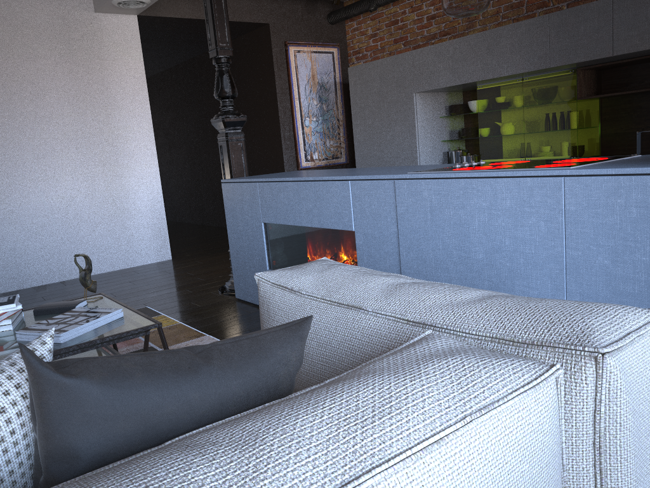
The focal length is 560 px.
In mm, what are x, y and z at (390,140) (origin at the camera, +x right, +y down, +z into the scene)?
(660, -1089, 5708)

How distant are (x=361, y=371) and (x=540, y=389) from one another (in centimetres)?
25

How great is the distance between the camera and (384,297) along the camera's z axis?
1257 millimetres

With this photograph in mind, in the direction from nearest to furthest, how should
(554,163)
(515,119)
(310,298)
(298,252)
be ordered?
(310,298) < (554,163) < (298,252) < (515,119)

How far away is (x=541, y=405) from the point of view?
779mm

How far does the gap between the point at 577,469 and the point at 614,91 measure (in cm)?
445

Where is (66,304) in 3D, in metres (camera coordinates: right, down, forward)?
(-1.10, 0.24, 2.39)

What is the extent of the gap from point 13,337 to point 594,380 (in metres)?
1.99

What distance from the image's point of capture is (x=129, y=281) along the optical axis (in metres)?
4.92

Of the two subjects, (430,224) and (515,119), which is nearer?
(430,224)

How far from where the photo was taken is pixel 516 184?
6.54 ft

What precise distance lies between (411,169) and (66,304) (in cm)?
170

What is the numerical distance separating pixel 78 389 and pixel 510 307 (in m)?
0.74

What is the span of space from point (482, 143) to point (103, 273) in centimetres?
381

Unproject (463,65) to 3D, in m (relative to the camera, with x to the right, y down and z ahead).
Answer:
(1.19, -1.57, 4.84)

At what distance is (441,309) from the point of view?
1121 mm

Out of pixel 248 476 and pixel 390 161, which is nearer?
pixel 248 476

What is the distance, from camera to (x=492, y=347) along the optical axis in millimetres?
915

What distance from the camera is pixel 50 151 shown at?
16.7 ft

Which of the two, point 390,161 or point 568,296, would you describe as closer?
point 568,296

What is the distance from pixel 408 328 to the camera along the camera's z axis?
1130 mm

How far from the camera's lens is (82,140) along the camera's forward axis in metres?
5.24

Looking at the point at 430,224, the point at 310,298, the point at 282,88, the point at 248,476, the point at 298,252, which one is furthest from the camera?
the point at 282,88
